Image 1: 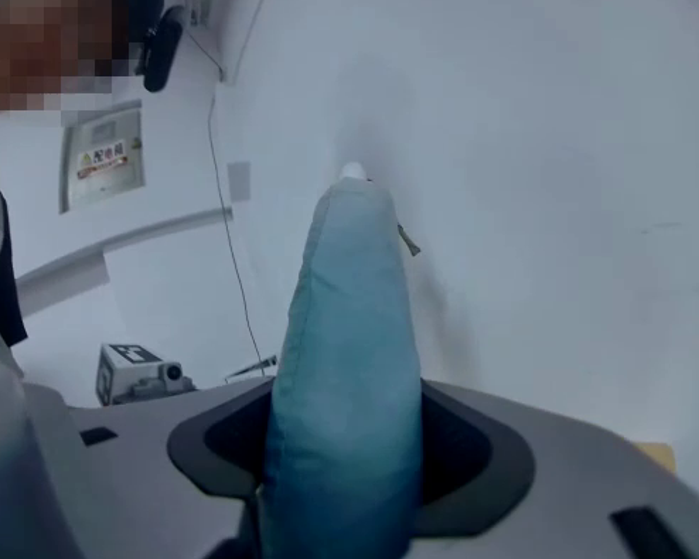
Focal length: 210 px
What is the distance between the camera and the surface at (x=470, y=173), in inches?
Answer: That's 10.1in.
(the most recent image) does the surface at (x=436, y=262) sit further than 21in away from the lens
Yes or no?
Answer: no
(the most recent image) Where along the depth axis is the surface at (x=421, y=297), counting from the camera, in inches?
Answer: 15.6in.
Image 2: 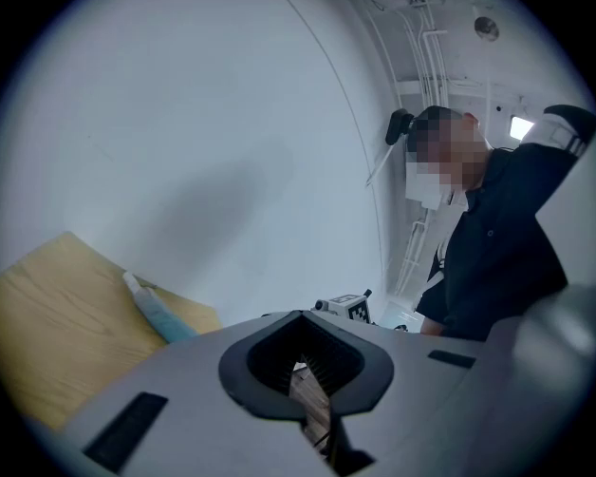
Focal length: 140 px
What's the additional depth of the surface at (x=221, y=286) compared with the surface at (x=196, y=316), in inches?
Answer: Estimated 4.9in.
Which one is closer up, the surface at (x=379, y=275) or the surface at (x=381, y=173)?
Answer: The surface at (x=381, y=173), by the look of it.
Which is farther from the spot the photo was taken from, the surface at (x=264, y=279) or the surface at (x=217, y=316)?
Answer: The surface at (x=264, y=279) is farther.
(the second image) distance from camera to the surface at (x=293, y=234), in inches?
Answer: Roughly 29.7in from the viewpoint.
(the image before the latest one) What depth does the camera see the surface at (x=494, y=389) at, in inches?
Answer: The surface at (x=494, y=389) sits about 12.7in away.
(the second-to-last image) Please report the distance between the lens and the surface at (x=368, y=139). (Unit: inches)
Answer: Its depth is about 14.4in.
